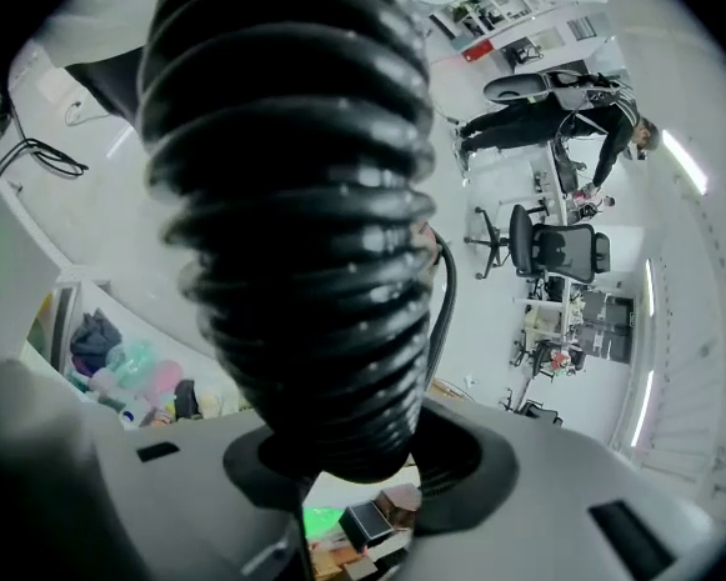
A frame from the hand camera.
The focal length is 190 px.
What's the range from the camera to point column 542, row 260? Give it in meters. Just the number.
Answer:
1.24
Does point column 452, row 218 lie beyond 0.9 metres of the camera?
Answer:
yep
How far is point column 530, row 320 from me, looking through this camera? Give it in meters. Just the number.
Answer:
2.58
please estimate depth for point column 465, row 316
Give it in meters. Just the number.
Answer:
1.55
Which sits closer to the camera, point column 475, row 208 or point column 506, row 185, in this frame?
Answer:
point column 475, row 208
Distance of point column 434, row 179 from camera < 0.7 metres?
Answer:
nope
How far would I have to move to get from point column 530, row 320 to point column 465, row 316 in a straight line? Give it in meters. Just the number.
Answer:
2.25
